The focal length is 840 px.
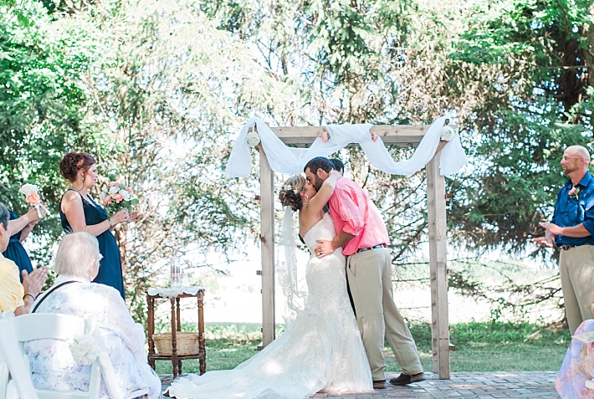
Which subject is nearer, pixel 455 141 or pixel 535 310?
pixel 455 141

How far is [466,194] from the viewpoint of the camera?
11165 millimetres

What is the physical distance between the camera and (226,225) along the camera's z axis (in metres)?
11.6

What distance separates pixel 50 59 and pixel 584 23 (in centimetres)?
672

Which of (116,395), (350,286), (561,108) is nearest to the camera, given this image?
(116,395)

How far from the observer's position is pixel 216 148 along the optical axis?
1127cm

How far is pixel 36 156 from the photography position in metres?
10.9

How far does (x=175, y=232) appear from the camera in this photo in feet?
38.1

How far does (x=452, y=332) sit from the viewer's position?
1147cm

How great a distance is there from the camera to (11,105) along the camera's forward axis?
425 inches

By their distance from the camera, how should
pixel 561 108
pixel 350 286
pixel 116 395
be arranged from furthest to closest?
pixel 561 108 → pixel 350 286 → pixel 116 395

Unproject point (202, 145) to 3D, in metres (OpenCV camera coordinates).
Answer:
(-1.28, -0.74, 11.36)

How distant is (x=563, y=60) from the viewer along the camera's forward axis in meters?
11.3

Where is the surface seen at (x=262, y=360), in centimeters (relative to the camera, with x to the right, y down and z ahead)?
(-25, 118, 620)

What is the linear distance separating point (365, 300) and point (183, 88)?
552 centimetres

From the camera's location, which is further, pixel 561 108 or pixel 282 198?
pixel 561 108

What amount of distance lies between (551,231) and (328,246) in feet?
5.37

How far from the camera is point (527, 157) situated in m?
10.8

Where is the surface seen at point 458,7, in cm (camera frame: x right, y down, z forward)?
(206, -246, 1066)

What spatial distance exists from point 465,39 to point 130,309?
5.70 metres

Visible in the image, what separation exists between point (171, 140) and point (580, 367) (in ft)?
26.2

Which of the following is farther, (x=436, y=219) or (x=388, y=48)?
(x=388, y=48)

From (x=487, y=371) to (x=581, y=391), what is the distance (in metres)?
3.52
